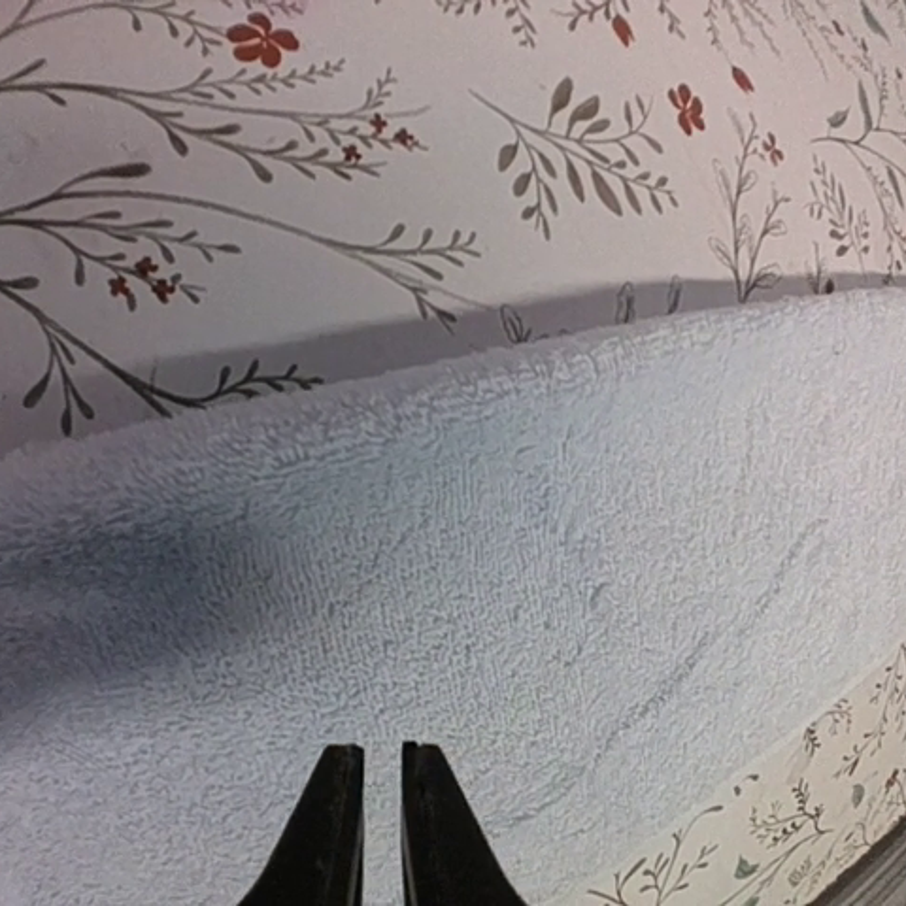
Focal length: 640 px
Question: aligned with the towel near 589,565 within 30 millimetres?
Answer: No

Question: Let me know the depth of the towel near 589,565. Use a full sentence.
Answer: The towel near 589,565 sits 154 millimetres from the camera.

